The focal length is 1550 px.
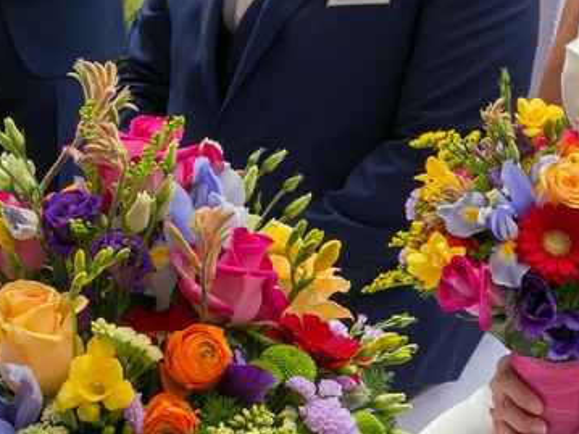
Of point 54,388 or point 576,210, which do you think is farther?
point 576,210

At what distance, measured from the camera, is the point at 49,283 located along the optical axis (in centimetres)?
140

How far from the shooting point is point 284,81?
103 inches

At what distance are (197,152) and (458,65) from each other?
1097mm

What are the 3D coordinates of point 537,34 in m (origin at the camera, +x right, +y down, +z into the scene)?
(0.43, -0.31, 2.66)

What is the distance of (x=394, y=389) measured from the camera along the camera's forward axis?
2442 mm

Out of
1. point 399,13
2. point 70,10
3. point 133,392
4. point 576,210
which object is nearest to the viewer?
point 133,392

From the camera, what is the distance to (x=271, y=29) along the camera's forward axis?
2.59m

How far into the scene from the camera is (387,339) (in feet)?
4.82

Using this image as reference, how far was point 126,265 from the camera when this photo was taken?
1374 millimetres

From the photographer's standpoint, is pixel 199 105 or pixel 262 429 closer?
pixel 262 429

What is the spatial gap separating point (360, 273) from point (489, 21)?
0.47m

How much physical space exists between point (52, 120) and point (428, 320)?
132 centimetres

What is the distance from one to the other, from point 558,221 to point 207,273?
60 cm

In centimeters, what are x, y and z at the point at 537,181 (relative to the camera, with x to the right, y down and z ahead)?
(30, -4, 183)

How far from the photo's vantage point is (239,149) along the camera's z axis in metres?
2.70

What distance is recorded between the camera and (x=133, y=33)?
3.05 metres

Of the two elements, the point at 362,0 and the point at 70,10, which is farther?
the point at 70,10

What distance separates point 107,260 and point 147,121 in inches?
9.5

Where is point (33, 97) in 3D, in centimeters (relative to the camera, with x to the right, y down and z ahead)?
(-57, -27, 353)

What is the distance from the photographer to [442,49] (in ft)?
8.20

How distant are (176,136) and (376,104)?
1.15 m

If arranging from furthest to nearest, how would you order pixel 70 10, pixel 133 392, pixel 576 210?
pixel 70 10 > pixel 576 210 > pixel 133 392
